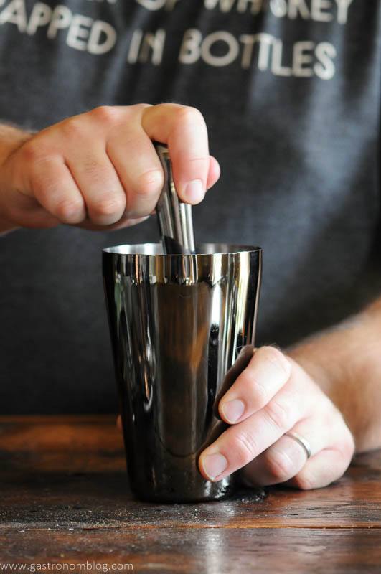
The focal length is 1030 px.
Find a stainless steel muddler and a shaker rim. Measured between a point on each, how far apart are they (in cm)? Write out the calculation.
Stainless steel muddler: pixel (173, 212), depth ~ 57.5 cm
Shaker rim: pixel (199, 250), depth ~ 61.4 cm
Offset across the image ~ 2.5 cm
Depth offset = 61.4 - 57.5 = 3.9 cm
Total distance = sqrt(offset across the image**2 + depth offset**2) = sqrt(2.5**2 + 3.9**2) = 4.6 cm
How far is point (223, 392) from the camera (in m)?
0.563
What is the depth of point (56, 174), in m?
0.574
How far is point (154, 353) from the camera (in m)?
0.548
